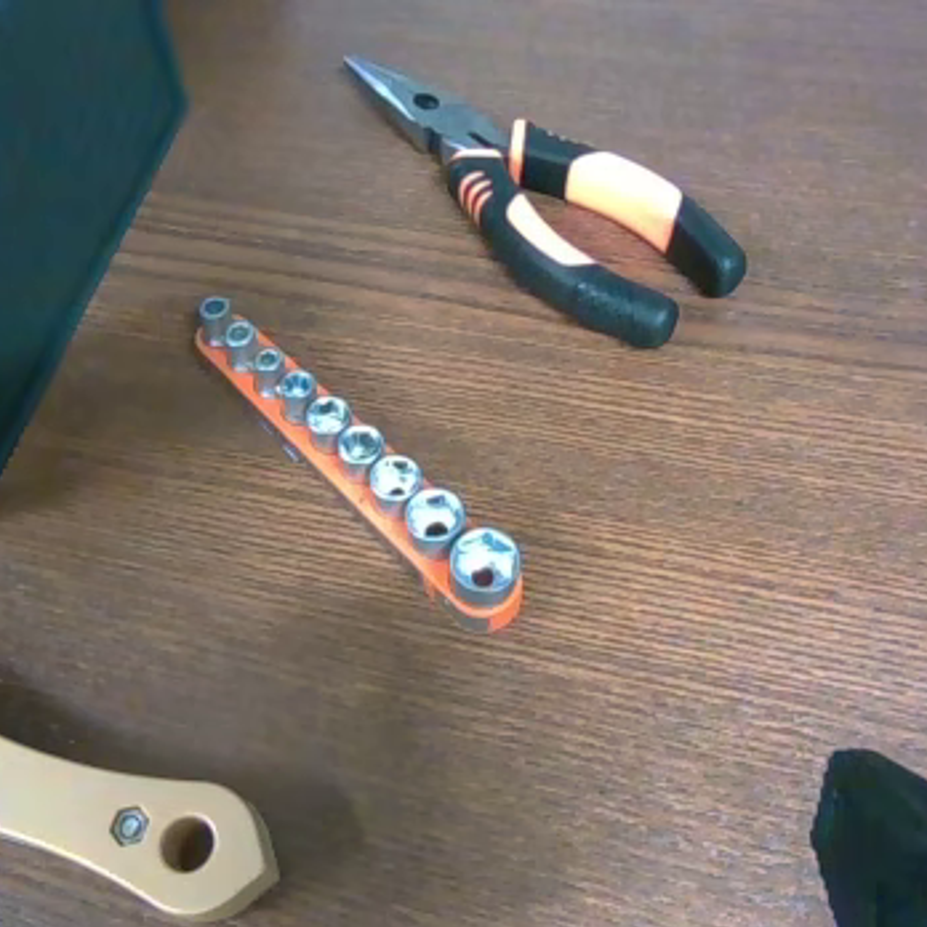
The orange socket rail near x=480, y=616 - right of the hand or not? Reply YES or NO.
YES
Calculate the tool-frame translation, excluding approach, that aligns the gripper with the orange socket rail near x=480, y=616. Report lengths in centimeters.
Right 1.8 centimeters and down 4.1 centimeters
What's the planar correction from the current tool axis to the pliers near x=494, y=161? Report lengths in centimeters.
Right 2.8 centimeters and up 4.9 centimeters
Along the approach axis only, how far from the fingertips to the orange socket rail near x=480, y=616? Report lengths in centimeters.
9.6 centimeters
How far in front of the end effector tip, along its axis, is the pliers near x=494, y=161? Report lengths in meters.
0.215 meters
